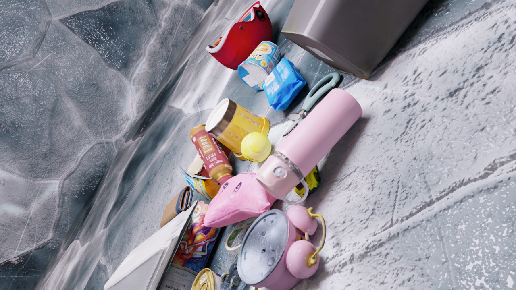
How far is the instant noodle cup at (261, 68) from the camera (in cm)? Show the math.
Edge pixels: (271, 41), (246, 84)
Actual span ≈ 13.6 cm
Apparent span = sqrt((271 - 246)^2 + (84 - 41)^2) = 50 px
Focal length ≈ 370 px
Distance = focal length * actual span / apparent span = 370 * 13.6 / 50 = 100.6 cm
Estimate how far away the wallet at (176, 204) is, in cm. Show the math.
Edge pixels: (159, 224), (193, 191)
Actual span ≈ 13.1 cm
Apparent span = sqrt((193 - 159)^2 + (224 - 191)^2) = 47 px
Distance = focal length * actual span / apparent span = 370 * 13.1 / 47 = 103.1 cm
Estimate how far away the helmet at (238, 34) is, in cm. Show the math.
Edge pixels: (218, 61), (268, 15)
Actual span ≈ 21.4 cm
Apparent span = sqrt((268 - 218)^2 + (61 - 15)^2) = 68 px
Distance = focal length * actual span / apparent span = 370 * 21.4 / 68 = 116.4 cm
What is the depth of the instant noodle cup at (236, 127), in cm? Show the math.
Edge pixels: (223, 99), (267, 136)
Actual span ≈ 13.6 cm
Apparent span = sqrt((267 - 223)^2 + (136 - 99)^2) = 57 px
Distance = focal length * actual span / apparent span = 370 * 13.6 / 57 = 88.3 cm
